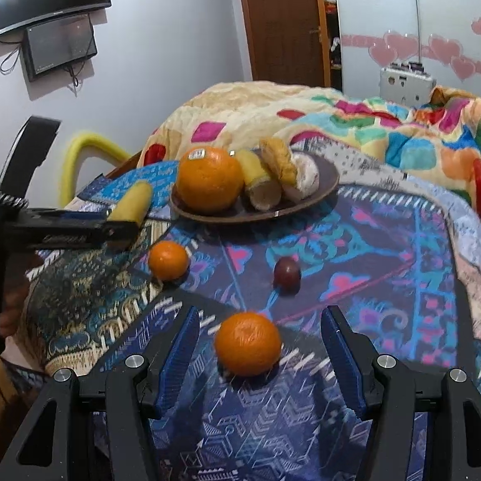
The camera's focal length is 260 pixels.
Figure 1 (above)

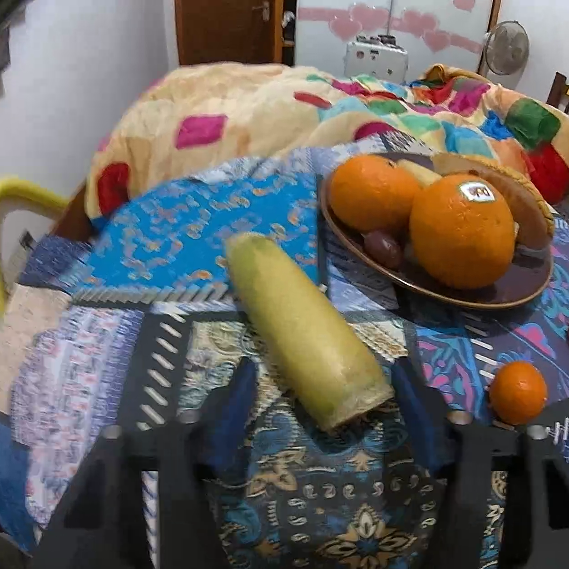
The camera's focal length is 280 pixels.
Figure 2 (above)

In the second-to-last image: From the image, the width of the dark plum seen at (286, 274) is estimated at 0.8 inches.
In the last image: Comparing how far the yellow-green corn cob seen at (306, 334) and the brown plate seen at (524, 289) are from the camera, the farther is the brown plate.
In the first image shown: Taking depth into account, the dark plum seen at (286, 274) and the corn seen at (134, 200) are 7.6 inches apart.
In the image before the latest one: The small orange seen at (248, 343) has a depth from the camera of 5.0 inches.
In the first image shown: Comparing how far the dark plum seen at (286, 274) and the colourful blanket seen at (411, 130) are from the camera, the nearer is the dark plum.
